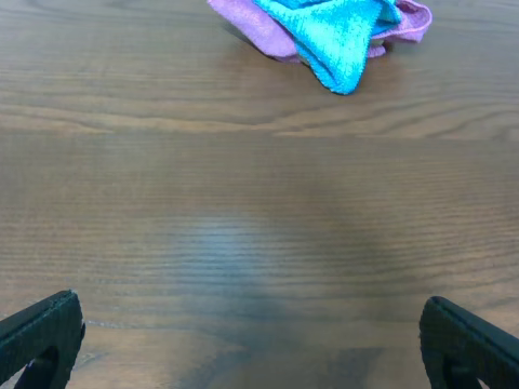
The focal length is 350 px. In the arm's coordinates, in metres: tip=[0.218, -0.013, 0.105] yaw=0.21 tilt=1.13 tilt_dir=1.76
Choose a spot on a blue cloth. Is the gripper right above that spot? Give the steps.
Blue cloth: at (331, 26)
Spot straight below the gripper: below the picture
Error right in the picture ≈ 0.079 m
Error up in the picture ≈ 0.299 m
Picture right, in the arm's axes = (cos(yaw), sin(yaw)) = (cos(0.21), sin(0.21)) = (0.978, 0.208)
Picture up, in the arm's axes = (-sin(yaw), cos(yaw)) = (-0.208, 0.978)
Move = error right × picture right + error up × picture up = 0.079 × (0.978, 0.208) + 0.299 × (-0.208, 0.978) = (0.015, 0.309) m
New position = tip + move = (0.218, -0.013) + (0.015, 0.309) = (0.233, 0.296) m
Distance to move = √(0.015² + 0.309²) = 0.309 m
Lined up (within 0.02 m)? 0.309 ≥ 0.02, so no
